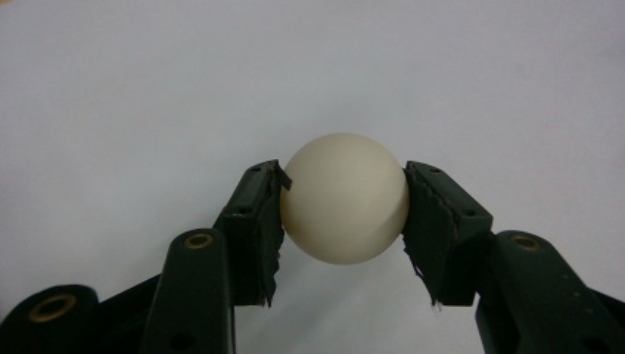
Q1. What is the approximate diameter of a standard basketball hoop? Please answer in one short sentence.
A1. A standard basketball hoop is approximately 46 centimetres (18 inches) in diameter.

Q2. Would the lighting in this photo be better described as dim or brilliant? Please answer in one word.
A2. Dim

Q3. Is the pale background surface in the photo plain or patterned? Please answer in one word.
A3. Plain

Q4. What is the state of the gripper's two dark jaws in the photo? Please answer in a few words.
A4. Closed around a round object

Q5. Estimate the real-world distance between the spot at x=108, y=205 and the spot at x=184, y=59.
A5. ~10.6cm.

